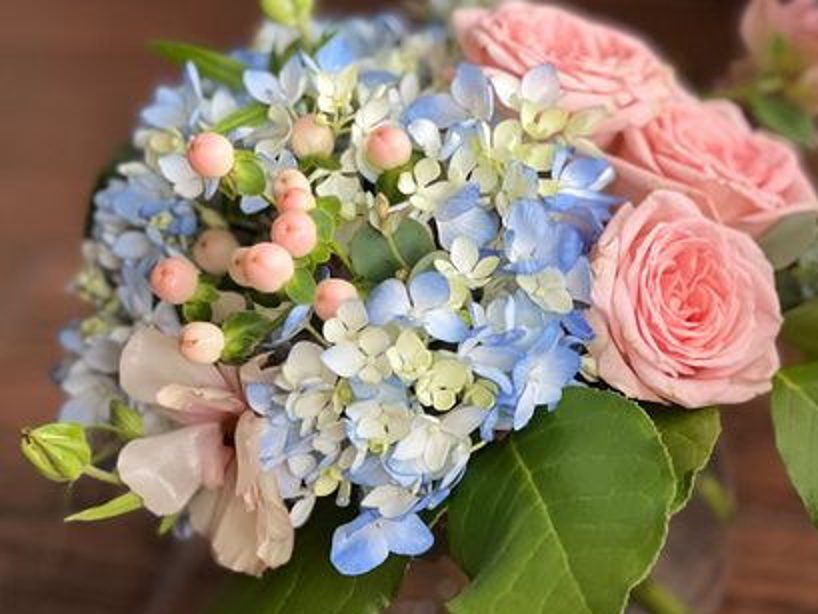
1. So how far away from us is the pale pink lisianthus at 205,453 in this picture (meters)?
It's 0.736 meters away.
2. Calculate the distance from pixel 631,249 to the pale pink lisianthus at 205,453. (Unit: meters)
I get 0.135 meters.
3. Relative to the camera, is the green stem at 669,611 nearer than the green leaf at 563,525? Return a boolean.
False
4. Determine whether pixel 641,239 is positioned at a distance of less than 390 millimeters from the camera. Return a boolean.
False
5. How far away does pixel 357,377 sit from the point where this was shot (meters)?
Somewhere near 0.692 meters.
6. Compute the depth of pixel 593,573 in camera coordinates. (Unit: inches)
The camera is 27.7 inches from pixel 593,573.
